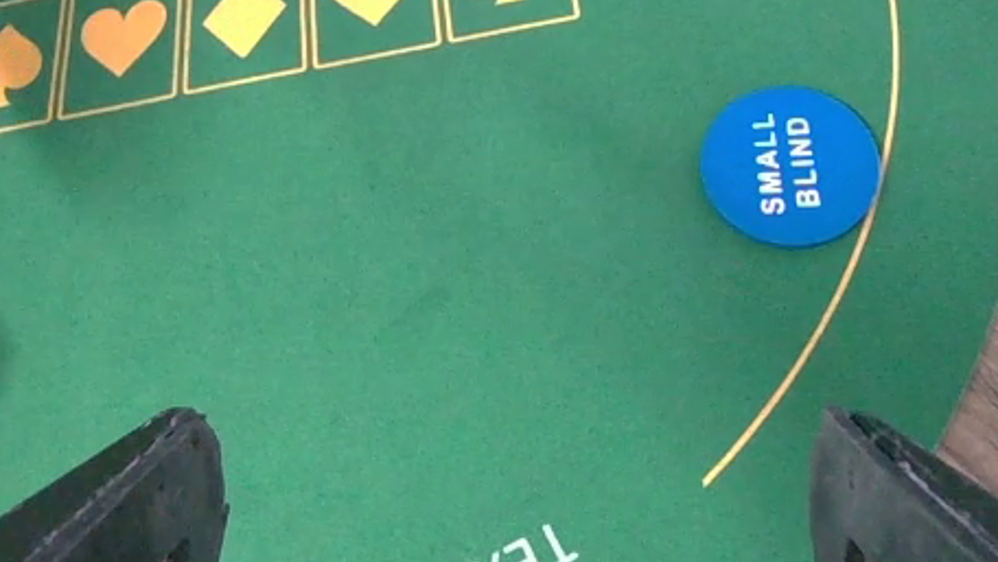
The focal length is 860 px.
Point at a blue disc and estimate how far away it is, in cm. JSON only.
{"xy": [793, 160], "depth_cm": 24.0}
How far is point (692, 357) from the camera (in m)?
0.226
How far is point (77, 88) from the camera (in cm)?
29.3
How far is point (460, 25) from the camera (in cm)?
28.0
